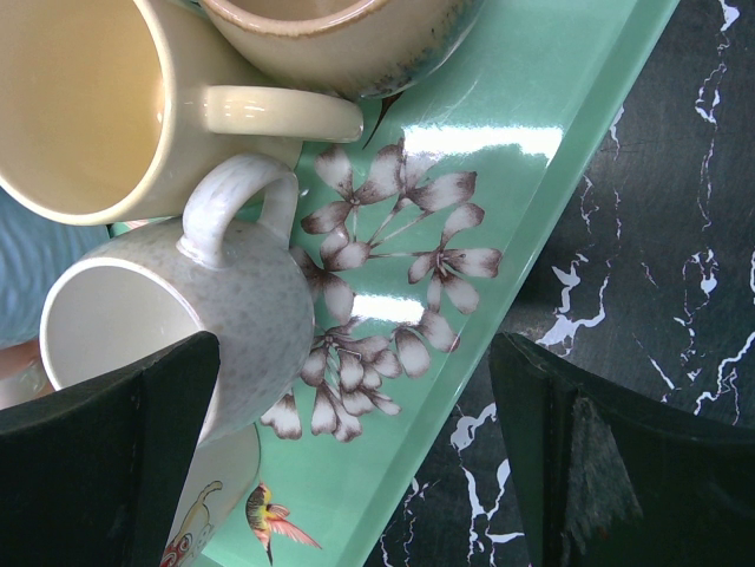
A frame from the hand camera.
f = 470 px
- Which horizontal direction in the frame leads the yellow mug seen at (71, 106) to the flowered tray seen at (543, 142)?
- Right
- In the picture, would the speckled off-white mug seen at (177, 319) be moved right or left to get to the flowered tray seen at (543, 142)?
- Right
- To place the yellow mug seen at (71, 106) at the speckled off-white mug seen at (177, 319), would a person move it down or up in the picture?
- Down
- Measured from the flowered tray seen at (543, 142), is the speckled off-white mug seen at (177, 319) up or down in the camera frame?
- Down
